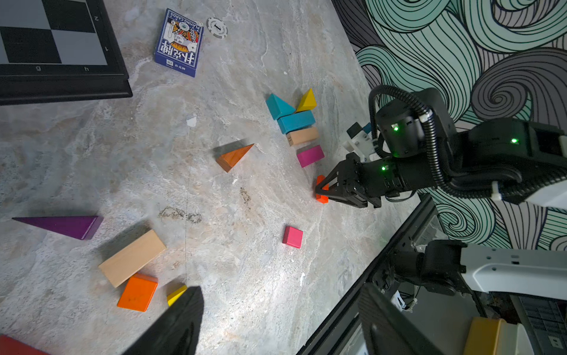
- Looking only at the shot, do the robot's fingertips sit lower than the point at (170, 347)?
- No.
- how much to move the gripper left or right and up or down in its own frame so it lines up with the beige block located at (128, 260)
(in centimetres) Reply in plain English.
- Aligning the claw with the beige block located at (128, 260) in gripper coordinates takes 16.9 centimetres left and 8.6 centimetres down.
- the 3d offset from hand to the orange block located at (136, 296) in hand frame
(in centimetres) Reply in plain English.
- To bring the fingertips to the orange block located at (136, 296), the gripper must move 15.7 centimetres left, 11.7 centimetres down and 7.9 centimetres forward.
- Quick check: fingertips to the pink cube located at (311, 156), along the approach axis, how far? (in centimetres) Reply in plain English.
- The axial distance from the jaws to the pink cube located at (311, 156) is 33.6 centimetres.
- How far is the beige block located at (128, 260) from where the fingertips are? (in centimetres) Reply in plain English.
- Distance from the fingertips to the beige block located at (128, 260): 21.3 centimetres.
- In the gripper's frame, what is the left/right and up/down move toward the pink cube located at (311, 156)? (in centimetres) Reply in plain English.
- Aligning the claw with the pink cube located at (311, 156) in the tool frame takes 6.9 centimetres right and 5.8 centimetres down.
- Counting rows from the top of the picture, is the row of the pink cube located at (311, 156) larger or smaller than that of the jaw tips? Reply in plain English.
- The row number is smaller for the pink cube located at (311, 156).
